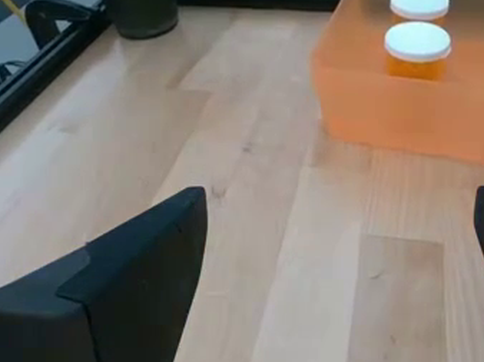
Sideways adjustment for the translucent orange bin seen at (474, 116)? Maybe 9.6cm to the right.
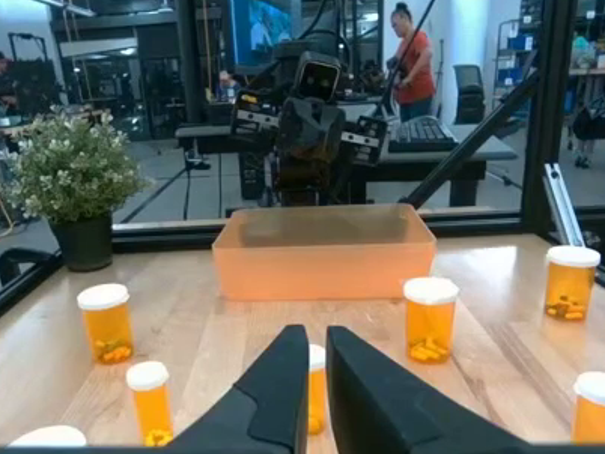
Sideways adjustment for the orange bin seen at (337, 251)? Maybe 5.8cm to the right.
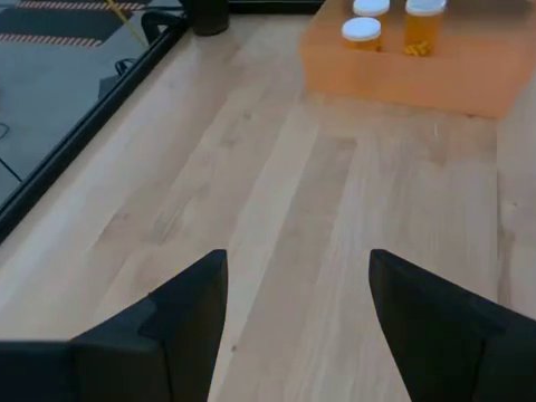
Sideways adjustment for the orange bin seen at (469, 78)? Maybe 19.7cm to the right.
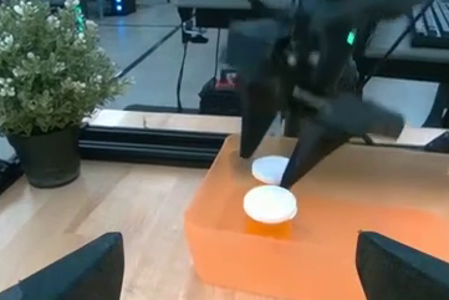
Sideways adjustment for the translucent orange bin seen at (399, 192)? Maybe 19.9cm to the right.
